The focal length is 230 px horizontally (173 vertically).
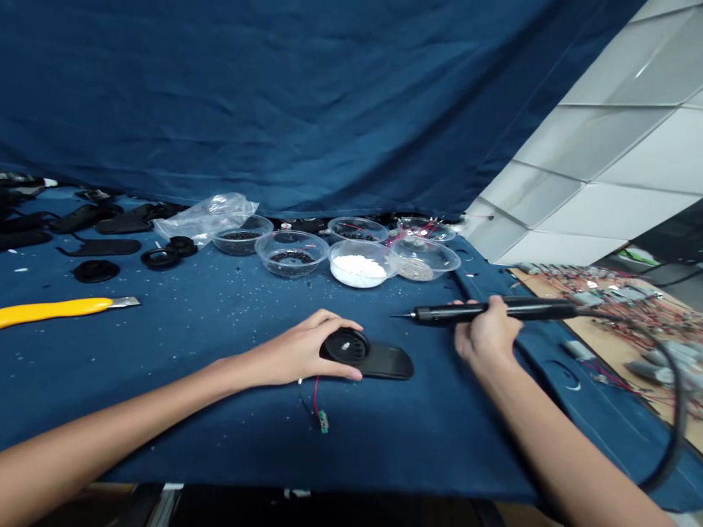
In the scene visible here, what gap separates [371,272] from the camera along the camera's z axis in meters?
0.472

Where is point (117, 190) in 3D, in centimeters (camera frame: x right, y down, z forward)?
(-58.9, -24.6, 48.9)

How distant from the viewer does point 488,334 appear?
12.26 inches

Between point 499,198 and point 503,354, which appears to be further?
point 499,198

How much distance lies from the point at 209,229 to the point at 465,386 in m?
0.574

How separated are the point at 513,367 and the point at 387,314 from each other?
0.565 feet

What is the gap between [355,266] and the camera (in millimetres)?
480

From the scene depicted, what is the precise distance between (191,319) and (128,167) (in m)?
0.497

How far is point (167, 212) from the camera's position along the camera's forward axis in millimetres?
495

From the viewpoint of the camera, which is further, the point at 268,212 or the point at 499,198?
the point at 499,198

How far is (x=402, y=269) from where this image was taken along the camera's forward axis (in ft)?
1.693

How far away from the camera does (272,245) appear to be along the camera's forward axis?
19.80 inches

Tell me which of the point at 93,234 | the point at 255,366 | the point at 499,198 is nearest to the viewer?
the point at 255,366

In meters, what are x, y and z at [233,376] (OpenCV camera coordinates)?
(-0.110, 0.141, 0.201)

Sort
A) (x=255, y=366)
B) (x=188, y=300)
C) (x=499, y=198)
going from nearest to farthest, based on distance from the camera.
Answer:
(x=255, y=366) → (x=188, y=300) → (x=499, y=198)

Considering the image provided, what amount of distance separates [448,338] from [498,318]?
99mm

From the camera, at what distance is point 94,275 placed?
1.040 feet

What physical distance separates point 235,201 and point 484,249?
65.3 cm

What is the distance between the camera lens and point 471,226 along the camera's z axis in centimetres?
72.5

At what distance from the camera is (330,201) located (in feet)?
1.783

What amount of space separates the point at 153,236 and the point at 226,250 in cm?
17.7

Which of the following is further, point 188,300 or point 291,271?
point 291,271

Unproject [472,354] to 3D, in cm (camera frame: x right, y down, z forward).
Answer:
(14.4, 14.7, 31.1)
